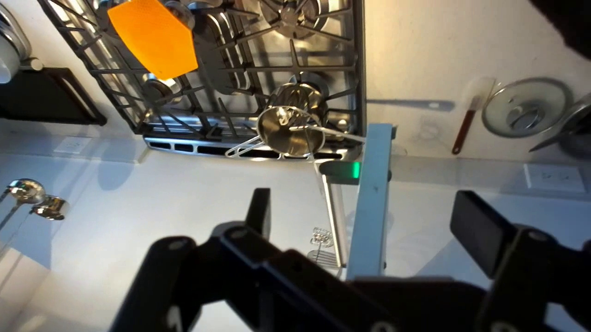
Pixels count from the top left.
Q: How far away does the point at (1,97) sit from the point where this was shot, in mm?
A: 1236 mm
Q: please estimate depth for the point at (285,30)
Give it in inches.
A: 30.0 in
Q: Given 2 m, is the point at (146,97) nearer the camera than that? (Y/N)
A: Y
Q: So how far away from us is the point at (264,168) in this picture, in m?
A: 1.101 m
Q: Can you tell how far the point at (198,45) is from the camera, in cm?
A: 84.1 cm
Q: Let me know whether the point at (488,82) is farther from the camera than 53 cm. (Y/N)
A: Y
